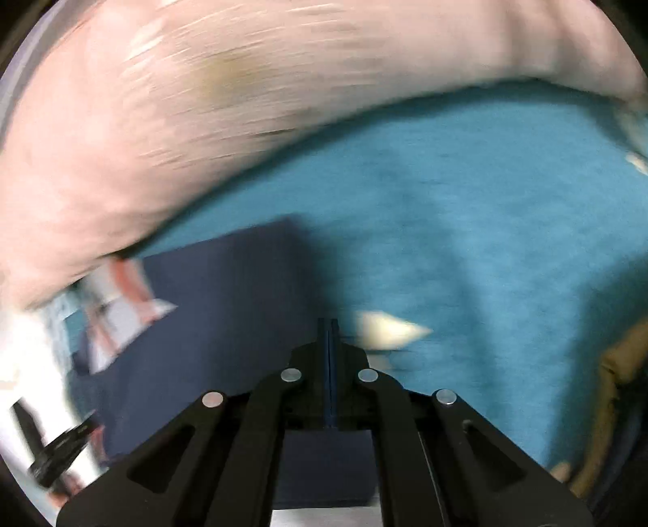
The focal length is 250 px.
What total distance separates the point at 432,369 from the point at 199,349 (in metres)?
0.16

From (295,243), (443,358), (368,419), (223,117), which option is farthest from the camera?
(295,243)

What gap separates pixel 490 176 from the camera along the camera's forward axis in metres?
0.14

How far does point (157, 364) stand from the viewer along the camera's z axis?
174 mm

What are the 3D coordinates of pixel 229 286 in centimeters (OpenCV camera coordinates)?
(-6.7, 1.5, 16.6)

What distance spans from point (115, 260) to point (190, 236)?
0.10 m

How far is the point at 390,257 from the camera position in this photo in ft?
0.49

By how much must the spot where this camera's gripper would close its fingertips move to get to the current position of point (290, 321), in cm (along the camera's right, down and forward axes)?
(-2.2, -0.1, 2.3)

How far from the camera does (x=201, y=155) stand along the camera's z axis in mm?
125

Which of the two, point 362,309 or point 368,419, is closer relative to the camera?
point 368,419

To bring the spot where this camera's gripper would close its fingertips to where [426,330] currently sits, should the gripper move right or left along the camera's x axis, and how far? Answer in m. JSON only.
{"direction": "right", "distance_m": 0.060}

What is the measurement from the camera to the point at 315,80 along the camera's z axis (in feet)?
0.32

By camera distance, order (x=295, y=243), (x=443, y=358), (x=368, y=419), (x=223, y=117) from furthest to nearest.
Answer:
(x=295, y=243) > (x=443, y=358) > (x=223, y=117) > (x=368, y=419)

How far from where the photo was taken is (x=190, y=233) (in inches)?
7.67

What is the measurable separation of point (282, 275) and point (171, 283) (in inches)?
4.11

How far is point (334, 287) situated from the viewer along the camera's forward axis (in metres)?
0.15

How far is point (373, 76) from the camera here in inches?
3.88

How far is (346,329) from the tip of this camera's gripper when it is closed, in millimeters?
24

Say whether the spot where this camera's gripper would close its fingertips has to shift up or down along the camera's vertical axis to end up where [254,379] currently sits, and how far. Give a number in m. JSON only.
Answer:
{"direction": "down", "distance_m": 0.041}

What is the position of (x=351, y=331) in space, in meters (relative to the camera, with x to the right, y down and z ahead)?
(0.017, 0.041, 0.149)

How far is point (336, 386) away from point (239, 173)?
0.583 ft

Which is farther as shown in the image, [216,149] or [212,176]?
[212,176]

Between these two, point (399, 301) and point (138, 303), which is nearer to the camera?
point (399, 301)

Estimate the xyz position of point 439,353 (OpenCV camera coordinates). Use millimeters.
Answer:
(69, 54, 133)

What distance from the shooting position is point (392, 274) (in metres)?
0.15

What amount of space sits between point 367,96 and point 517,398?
0.690ft

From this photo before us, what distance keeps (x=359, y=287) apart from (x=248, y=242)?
3.22 inches
